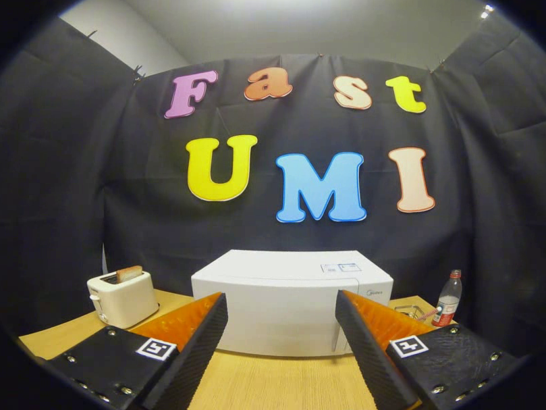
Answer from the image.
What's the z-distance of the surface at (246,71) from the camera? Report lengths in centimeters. 95.8 cm.
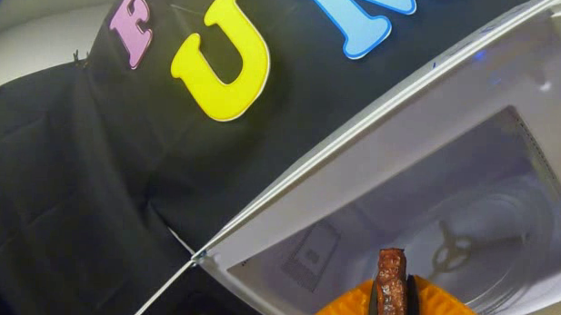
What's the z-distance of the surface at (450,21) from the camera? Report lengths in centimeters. 39.2 cm.
